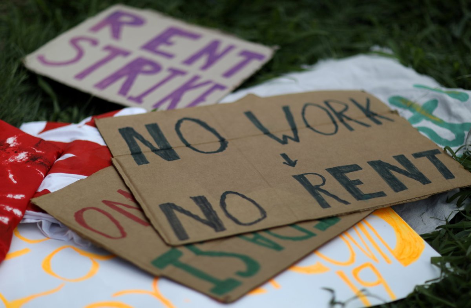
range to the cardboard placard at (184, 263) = 4.0 feet.
